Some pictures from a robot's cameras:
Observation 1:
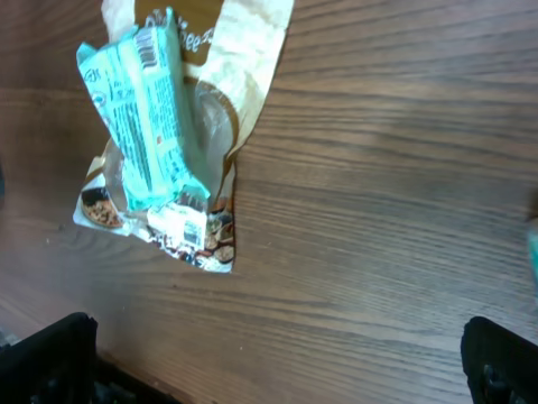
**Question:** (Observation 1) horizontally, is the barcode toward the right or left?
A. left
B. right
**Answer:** A

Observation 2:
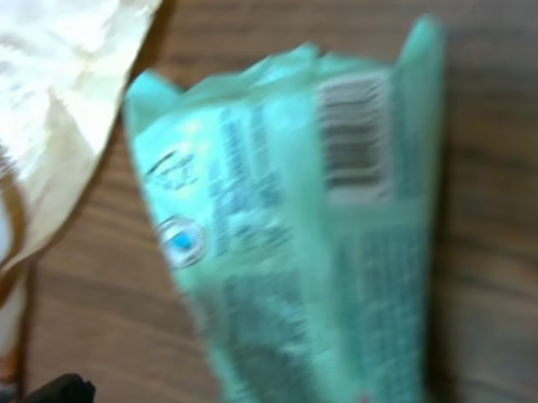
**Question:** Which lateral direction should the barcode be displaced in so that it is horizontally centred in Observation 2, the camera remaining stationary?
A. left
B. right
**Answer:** A

